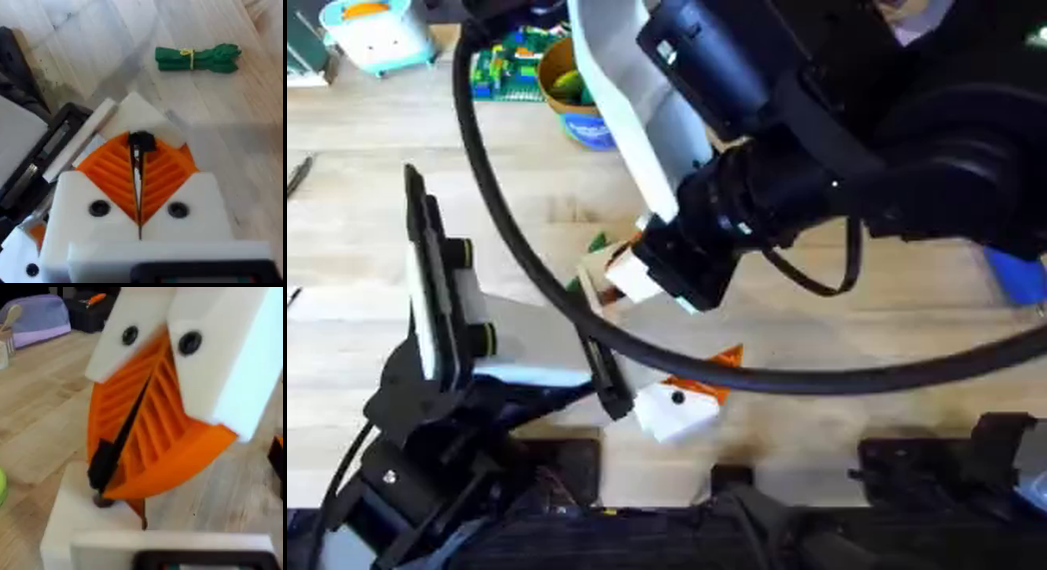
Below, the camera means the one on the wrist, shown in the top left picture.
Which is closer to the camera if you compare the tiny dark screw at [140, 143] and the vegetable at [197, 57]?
The tiny dark screw
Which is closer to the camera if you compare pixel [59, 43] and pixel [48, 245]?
Pixel [48, 245]
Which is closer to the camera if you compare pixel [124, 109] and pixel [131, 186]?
Pixel [131, 186]
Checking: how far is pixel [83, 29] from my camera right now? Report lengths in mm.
About 392 mm
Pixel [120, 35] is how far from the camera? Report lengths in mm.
About 382 mm
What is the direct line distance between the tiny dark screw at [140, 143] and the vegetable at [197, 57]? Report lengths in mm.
About 199 mm
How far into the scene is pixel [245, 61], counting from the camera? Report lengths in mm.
About 353 mm
